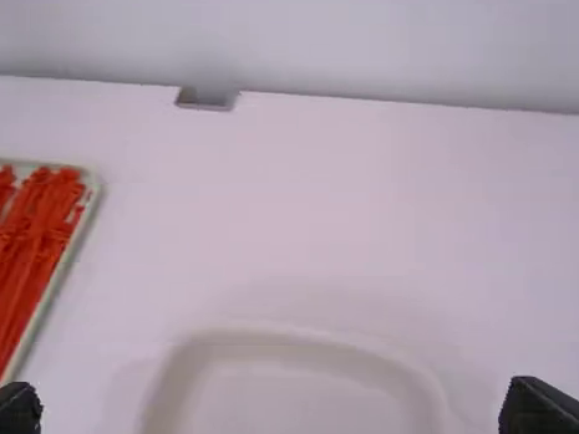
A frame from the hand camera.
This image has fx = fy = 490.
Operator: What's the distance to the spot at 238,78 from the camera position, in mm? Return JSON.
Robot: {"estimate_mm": 531}
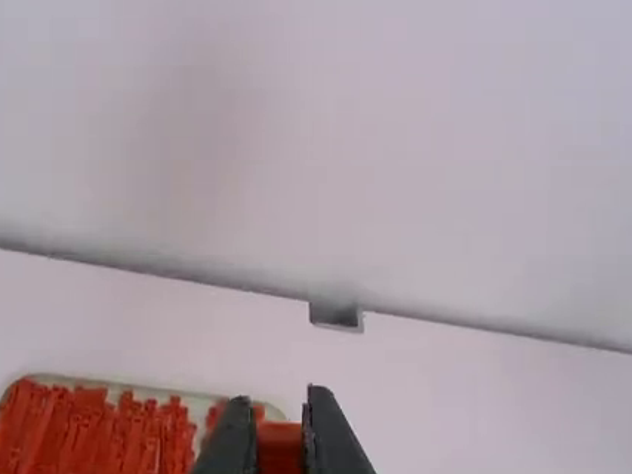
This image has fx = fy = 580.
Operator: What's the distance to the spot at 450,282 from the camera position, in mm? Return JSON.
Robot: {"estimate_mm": 687}
